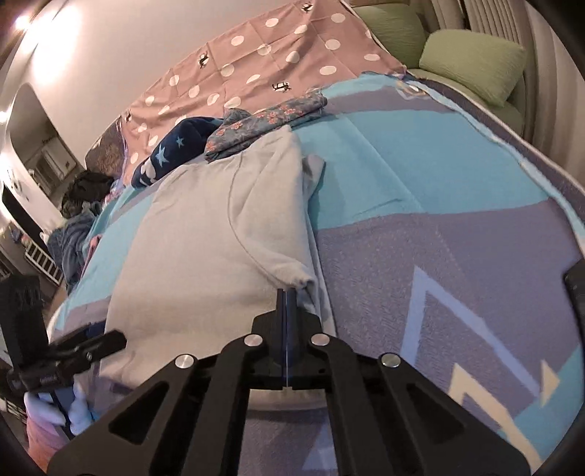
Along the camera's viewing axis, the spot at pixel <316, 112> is 32 centimetres out.
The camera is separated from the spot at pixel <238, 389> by 5 centimetres.
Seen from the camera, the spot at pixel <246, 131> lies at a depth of 33 centimetres.
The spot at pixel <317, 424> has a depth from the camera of 8 centimetres.
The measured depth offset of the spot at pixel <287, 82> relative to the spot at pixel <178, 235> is 53 centimetres.
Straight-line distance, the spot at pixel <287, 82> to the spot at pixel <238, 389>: 94 centimetres.
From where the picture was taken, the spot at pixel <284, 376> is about 7 centimetres away.
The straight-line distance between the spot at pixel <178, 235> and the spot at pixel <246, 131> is 21 centimetres.
